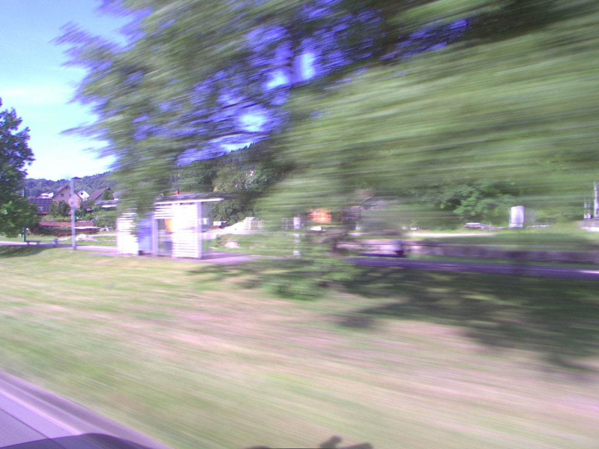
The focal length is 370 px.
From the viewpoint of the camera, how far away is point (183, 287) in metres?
10.4

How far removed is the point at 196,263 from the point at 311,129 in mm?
11830

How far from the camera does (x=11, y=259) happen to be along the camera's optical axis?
21.0 metres

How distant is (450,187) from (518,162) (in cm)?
55

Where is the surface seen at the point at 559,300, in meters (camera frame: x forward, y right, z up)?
(8.29, 5.82, -1.64)

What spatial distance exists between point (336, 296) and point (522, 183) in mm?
6697

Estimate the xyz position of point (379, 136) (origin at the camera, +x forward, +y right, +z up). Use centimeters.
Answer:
(303, 65, 69)

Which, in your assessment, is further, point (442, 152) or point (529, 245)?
point (442, 152)

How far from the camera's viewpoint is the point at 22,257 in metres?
22.0

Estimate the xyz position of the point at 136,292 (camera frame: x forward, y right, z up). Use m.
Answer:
(9.48, -4.26, -1.71)

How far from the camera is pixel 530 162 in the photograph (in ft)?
7.08

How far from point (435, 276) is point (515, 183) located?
9551mm

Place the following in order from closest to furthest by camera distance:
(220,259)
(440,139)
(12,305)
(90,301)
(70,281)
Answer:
(440,139), (12,305), (90,301), (70,281), (220,259)

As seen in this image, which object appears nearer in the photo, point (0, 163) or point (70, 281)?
point (70, 281)

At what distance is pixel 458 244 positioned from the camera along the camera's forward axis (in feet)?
70.8

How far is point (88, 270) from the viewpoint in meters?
15.3

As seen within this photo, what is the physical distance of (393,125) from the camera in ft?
9.92

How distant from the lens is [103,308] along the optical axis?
23.9 ft

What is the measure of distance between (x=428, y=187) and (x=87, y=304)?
7.52 metres

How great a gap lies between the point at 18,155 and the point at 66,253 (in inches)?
351

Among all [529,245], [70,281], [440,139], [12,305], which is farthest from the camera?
[70,281]

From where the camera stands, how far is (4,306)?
722cm

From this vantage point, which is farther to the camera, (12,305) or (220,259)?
(220,259)
